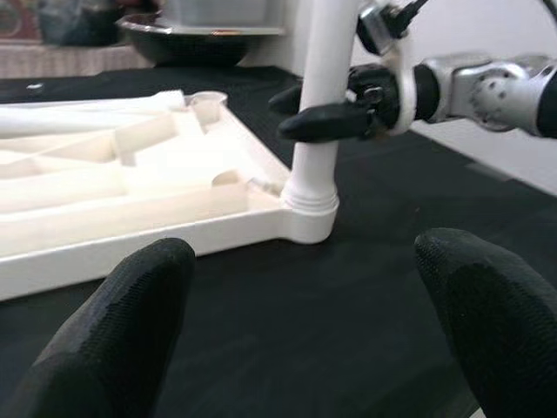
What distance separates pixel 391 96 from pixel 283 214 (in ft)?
0.439

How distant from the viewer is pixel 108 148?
0.412 metres

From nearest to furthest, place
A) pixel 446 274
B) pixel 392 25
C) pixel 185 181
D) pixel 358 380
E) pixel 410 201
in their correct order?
pixel 446 274 → pixel 358 380 → pixel 392 25 → pixel 185 181 → pixel 410 201

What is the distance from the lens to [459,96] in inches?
11.81

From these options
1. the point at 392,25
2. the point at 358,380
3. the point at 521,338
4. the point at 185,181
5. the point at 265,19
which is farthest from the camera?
the point at 265,19

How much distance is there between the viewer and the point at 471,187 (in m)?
0.469

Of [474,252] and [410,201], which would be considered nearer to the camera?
[474,252]

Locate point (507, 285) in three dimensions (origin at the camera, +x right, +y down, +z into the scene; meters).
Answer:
(0.043, 0.015, 0.068)

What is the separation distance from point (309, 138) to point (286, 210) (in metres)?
0.067

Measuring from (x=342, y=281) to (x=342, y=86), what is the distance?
0.157 meters

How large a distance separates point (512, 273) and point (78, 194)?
1.218 feet

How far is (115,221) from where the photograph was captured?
302 mm

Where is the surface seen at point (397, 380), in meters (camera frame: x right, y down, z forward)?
(0.073, 0.113, 0.226)

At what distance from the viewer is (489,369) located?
0.232 ft

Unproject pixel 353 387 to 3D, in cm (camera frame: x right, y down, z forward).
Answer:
(4.4, 11.3, 21.9)

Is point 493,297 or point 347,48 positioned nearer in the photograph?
point 493,297

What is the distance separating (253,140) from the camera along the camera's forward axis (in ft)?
1.424

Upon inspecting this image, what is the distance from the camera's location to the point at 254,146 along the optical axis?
16.97 inches

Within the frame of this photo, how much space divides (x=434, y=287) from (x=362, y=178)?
1.223 feet

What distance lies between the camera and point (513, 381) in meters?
0.065

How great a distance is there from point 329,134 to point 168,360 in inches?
9.04

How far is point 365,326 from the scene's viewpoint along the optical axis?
0.258 metres
